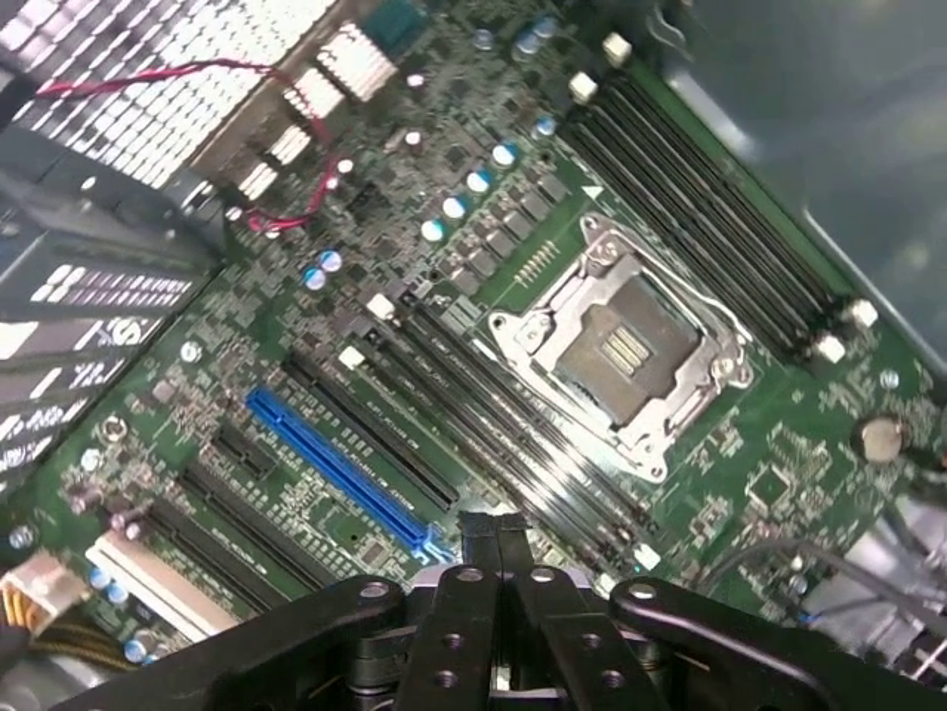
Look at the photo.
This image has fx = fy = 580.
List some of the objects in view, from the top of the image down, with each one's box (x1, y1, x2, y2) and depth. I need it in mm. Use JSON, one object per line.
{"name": "green computer motherboard", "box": [9, 1, 938, 619], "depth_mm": 236}
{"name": "black PCIe slot", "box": [559, 121, 795, 357], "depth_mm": 235}
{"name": "blue capacitor", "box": [318, 250, 343, 274], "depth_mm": 226}
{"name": "blue capacitor", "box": [303, 267, 327, 290], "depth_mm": 226}
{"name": "black PCIe slot", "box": [368, 335, 614, 566], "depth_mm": 239}
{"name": "black RAM slot", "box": [373, 339, 614, 558], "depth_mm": 251}
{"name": "black PCIe slot", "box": [283, 351, 460, 513], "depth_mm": 234}
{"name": "blue PCIe slot", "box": [246, 388, 451, 561], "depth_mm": 228}
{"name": "black PCIe slot", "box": [212, 422, 277, 480], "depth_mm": 226}
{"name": "black PCIe slot", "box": [178, 462, 336, 591], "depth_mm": 226}
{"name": "black PCIe slot", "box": [145, 499, 289, 613], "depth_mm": 226}
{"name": "white connector", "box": [86, 532, 238, 643], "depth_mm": 224}
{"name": "black cable", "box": [698, 538, 947, 640], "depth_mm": 217}
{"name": "white connector", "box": [0, 551, 90, 635], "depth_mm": 216}
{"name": "blue capacitor", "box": [87, 567, 112, 591], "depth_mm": 228}
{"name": "blue capacitor", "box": [105, 582, 130, 604], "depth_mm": 229}

